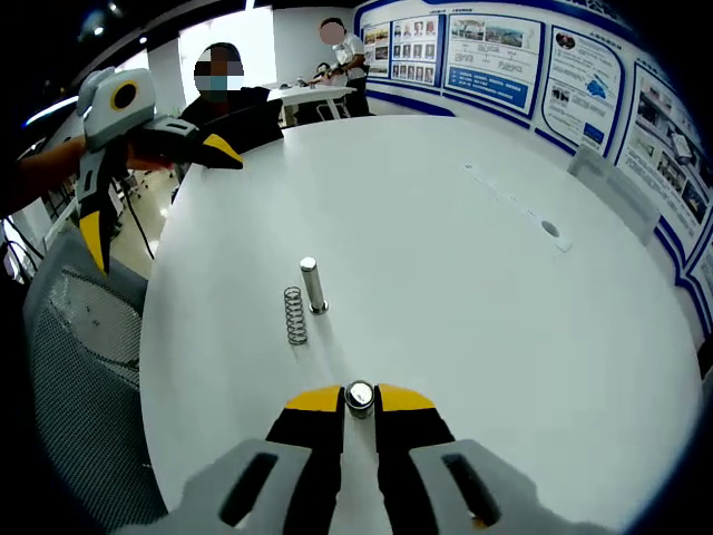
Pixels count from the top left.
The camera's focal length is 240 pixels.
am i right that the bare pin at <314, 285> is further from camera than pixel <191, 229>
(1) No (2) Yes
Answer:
(1) No
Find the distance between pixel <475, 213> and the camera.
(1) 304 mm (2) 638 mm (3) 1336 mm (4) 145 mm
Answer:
(1) 304 mm
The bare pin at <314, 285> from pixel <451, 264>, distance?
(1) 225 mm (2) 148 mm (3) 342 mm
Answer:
(2) 148 mm
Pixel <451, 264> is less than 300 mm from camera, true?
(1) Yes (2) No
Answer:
(1) Yes
